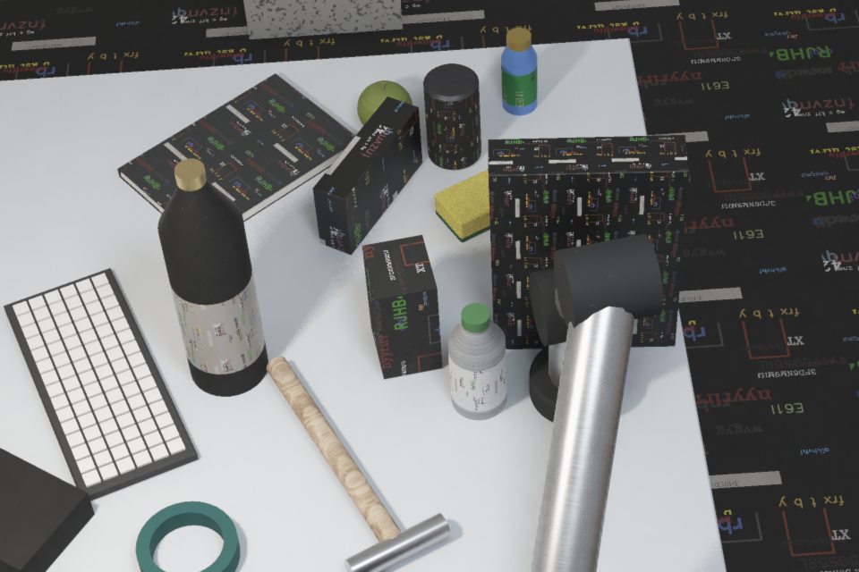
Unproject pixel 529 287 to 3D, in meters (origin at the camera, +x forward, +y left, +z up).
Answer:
(1.989, -0.107, -0.001)

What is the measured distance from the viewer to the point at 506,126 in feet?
7.572

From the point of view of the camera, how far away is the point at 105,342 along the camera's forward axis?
208.2 centimetres

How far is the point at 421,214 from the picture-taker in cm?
221.5

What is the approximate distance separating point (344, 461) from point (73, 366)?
0.343 metres

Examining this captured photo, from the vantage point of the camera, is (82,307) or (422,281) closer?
(422,281)

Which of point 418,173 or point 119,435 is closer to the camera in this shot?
point 119,435

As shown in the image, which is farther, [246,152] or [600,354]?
[246,152]

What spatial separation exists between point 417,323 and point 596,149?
27.8 cm

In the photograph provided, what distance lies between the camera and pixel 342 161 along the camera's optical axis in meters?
2.146

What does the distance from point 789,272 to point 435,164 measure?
3.296ft

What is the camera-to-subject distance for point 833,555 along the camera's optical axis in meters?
2.698

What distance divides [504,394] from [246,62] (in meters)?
1.630

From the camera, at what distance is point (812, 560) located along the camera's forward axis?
269.3 centimetres

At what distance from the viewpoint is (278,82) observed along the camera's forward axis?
235.9 centimetres

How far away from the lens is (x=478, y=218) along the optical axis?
2165 millimetres

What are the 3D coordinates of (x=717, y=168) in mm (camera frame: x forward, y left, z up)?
(3233, -503, 206)
